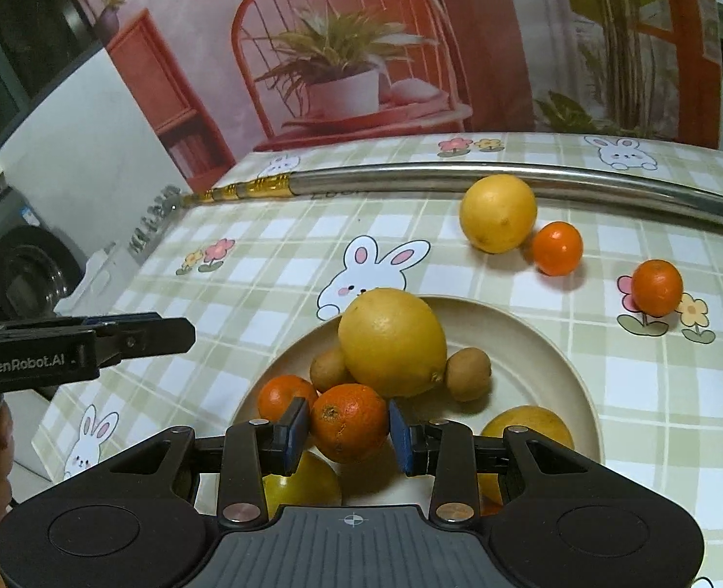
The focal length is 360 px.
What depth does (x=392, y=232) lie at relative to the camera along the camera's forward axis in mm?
312

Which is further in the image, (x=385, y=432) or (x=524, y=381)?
(x=524, y=381)

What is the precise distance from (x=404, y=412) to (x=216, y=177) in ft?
2.851

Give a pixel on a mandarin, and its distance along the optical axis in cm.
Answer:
[349,421], 12.8 cm

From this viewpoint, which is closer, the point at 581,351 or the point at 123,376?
the point at 581,351

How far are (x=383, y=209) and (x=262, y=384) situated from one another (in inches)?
8.08

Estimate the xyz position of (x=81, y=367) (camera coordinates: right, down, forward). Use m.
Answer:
(-0.113, 0.028, 0.112)

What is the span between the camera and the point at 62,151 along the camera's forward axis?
932 mm

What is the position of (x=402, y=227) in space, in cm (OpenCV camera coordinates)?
(3.5, -5.8, 31.3)

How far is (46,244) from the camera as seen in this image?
1006mm

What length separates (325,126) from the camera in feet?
2.205

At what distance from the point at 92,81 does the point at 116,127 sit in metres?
0.214

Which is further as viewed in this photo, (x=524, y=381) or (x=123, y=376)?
(x=123, y=376)

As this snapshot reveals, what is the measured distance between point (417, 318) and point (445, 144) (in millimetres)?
310

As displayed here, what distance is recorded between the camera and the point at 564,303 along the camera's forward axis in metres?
0.209

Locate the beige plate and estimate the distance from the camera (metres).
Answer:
(551,365), 0.164 metres

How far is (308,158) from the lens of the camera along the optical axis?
1.622 ft

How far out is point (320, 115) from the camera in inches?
25.75

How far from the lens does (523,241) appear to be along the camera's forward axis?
25.7 centimetres
